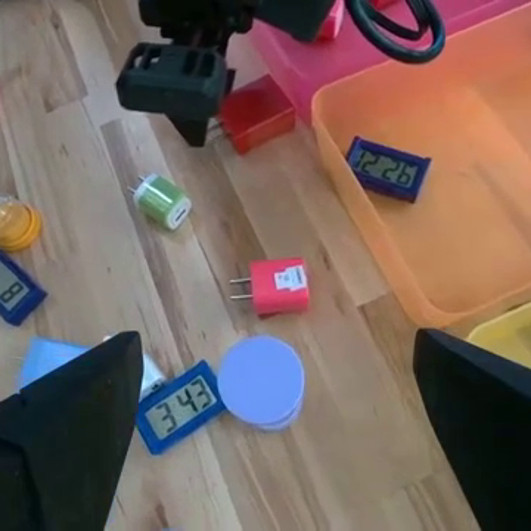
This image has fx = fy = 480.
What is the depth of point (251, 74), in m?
0.439
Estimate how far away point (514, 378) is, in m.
0.079
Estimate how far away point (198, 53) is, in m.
0.254
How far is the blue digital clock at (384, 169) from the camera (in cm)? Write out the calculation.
True size: about 3.8 cm
Edge pixels: (378, 192), (391, 147)
Size in the image = sqrt((391 - 378)^2 + (192 - 147)^2) = 47 px
Distance = focal length * true size / size in the image = 480 * 3.8 / 47 = 38.8 cm
